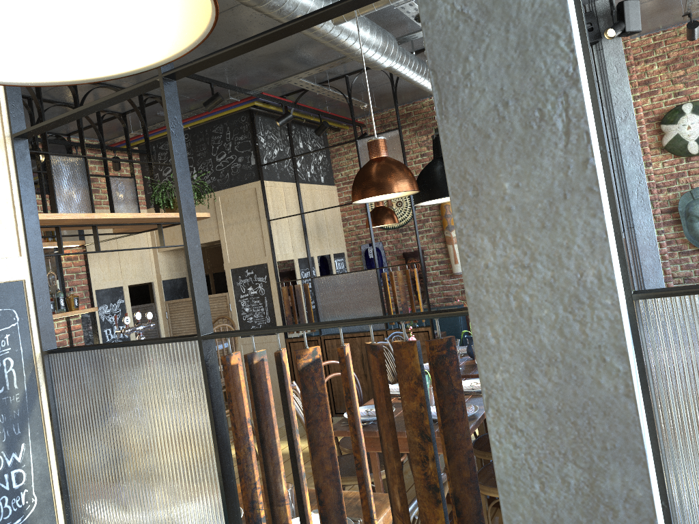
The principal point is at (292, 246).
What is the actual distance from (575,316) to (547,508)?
12.5 inches

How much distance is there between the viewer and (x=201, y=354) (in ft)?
4.89

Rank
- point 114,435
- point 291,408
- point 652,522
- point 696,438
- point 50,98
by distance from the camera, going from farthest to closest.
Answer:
point 50,98 > point 114,435 > point 291,408 > point 696,438 > point 652,522

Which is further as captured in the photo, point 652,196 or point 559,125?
point 652,196

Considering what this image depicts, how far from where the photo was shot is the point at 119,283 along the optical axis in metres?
6.72

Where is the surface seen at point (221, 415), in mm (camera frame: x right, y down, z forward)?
(-177, 425, 1507)

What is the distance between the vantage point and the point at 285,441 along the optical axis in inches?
216

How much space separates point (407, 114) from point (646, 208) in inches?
126

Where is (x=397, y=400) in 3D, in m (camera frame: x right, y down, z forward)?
(0.60, 0.87, 3.40)

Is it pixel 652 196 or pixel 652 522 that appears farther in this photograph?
pixel 652 196

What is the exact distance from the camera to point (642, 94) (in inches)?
239

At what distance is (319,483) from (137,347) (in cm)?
61

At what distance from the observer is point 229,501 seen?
1486 millimetres

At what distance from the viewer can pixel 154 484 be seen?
5.29 feet

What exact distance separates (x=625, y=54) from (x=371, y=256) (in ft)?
11.4

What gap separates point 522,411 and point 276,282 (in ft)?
17.7

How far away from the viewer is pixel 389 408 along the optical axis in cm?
124

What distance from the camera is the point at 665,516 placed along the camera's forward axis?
39.1 inches

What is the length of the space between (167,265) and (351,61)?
11.0 feet

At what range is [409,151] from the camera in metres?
7.36

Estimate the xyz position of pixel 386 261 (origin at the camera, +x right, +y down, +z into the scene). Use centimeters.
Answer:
(118, 19, 755)

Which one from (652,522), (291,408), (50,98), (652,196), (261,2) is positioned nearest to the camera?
(652,522)

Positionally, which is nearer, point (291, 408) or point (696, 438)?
point (696, 438)
